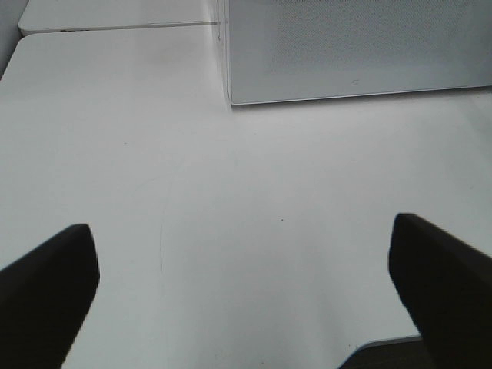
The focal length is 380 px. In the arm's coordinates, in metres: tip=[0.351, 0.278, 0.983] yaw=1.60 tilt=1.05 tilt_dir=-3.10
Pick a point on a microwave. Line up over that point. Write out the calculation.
Microwave: pixel (287, 50)
Spot straight below the gripper: below the picture
Gap right in the picture ≈ 0.057 m
Gap up in the picture ≈ 0.372 m
Picture right, in the arm's axes = (cos(yaw), sin(yaw)) = (cos(1.60), sin(1.60)) = (-0.029, 1.000)
Picture up, in the arm's axes = (-sin(yaw), cos(yaw)) = (-1.000, -0.029)
Move = gap right × picture right + gap up × picture up = 0.057 × (-0.029, 1.000) + 0.372 × (-1.000, -0.029) = (-0.374, 0.046) m
Target = tip + move = (0.351, 0.278) + (-0.374, 0.046) = (-0.023, 0.324) m
Length of the move = √((-0.374)² + 0.046²) = 0.377 m
Lined up before the move (within 0.02 m)? 0.377 ≥ 0.02, so no
